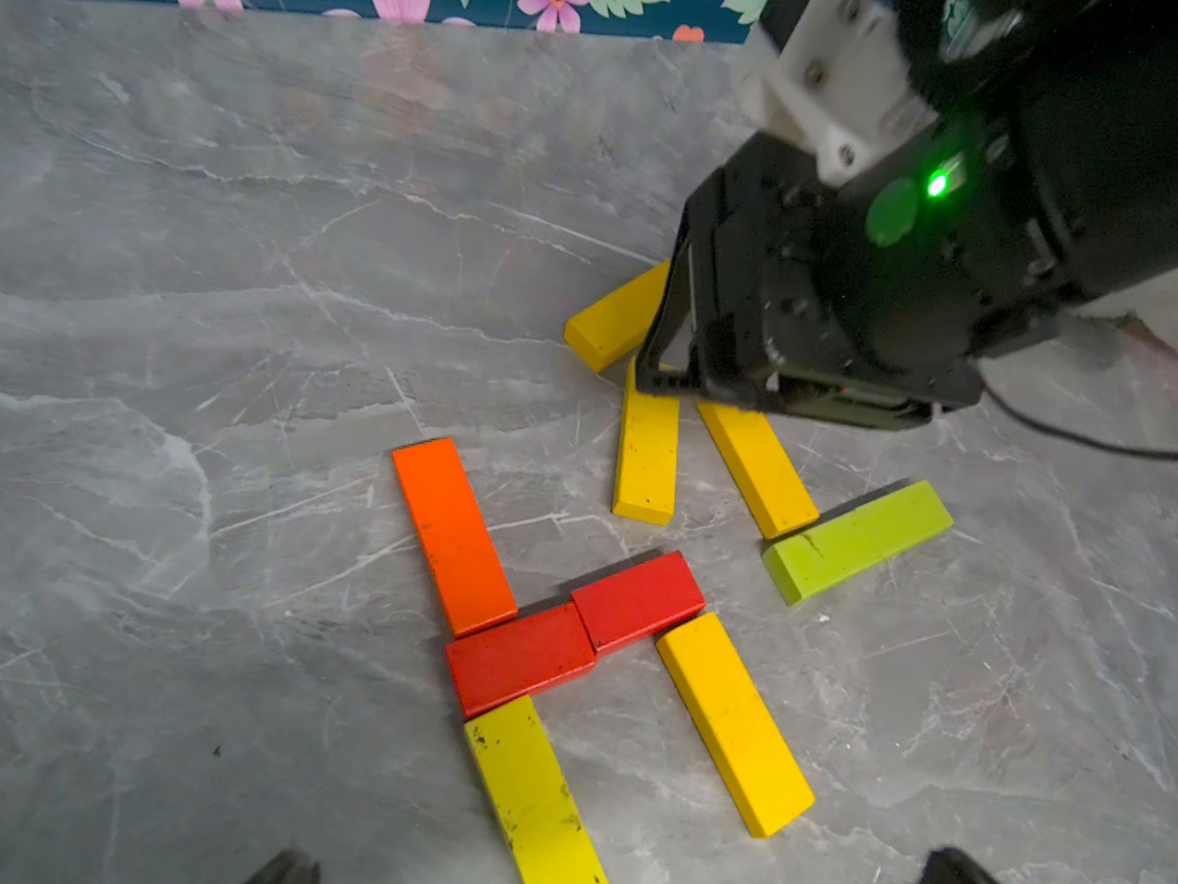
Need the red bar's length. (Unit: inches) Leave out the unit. 2.3
